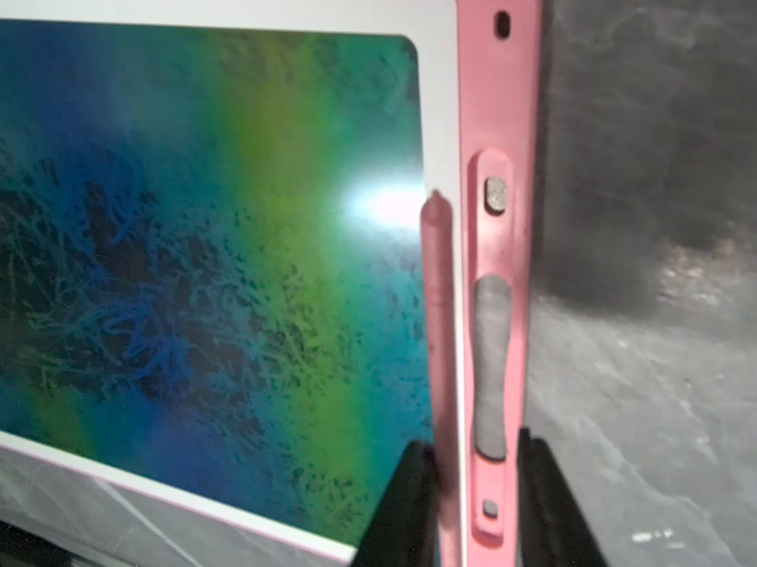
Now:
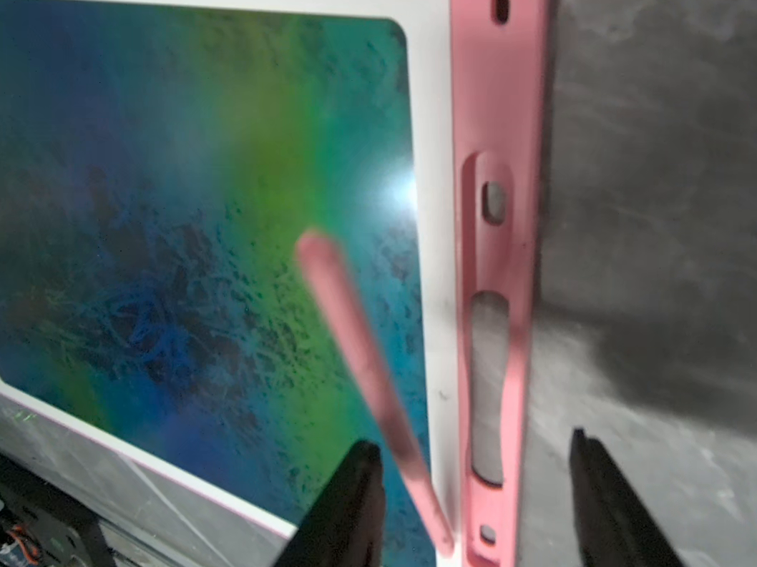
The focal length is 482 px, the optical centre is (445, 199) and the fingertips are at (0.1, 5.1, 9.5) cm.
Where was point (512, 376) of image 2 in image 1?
[513, 354]
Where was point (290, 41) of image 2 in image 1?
[305, 57]
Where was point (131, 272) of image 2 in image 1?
[128, 286]
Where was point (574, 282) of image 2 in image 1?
[566, 261]
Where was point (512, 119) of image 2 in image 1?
[512, 120]
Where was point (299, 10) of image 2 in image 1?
[314, 29]
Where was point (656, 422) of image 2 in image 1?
[641, 381]
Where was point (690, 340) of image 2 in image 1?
[668, 304]
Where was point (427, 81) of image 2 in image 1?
[436, 90]
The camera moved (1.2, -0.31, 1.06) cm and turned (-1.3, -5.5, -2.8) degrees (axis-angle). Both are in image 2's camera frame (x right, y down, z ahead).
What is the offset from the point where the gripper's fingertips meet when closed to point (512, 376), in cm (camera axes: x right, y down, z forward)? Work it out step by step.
Same point in image 1: (513, 354)
Lens distortion: small
Without the rotation = (513, 354) rotated by (1.3, 5.5, 2.8) degrees = (553, 349)
Parallax in x = 553 - 512 = 41 px
Pixels from centre = 553 - 445 = 108 px
Depth = (focal length × move right - pixels from centre × move ahead) / parallax = (482 × 1.2 - 108 × 1.06) / 41 = (578.4 - 114.48) / 41 = 463.92 / 41 = 11.3 cm
Right of the camera ≈ 1.6 cm
Down from the camera ≈ 3.9 cm
Offset = (right, down, depth) - fingertips = (1.6, 3.9, 11.3) - (0.1, 5.1, 9.5) = (1.5, -1.2, 1.8) cm
Between the fingers? no
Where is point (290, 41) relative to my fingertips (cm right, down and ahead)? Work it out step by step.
Same point in image 1: (305, 57)
Lens distortion: small
Without the rotation = (305, 57) rotated by (1.3, 5.5, 2.8) degrees = (360, 43)
Parallax in x = 360 - 290 = 70 px
Pixels from centre = 360 - 445 = -85 px
Depth = (focal length × move right - pixels from centre × move ahead) / parallax = (482 × 1.2 - (-85) × 1.06) / 70 = (578.4 - (-90.1)) / 70 = 668.5 / 70 = 9.6 cm
Right of the camera ≈ -3.1 cm
Down from the camera ≈ -2.9 cm
Offset = (right, down, depth) - fingertips = (-3.1, -2.9, 9.6) - (0.1, 5.1, 9.5) = (-3.2, -8.0, 0.1) cm
Between the fingers? no
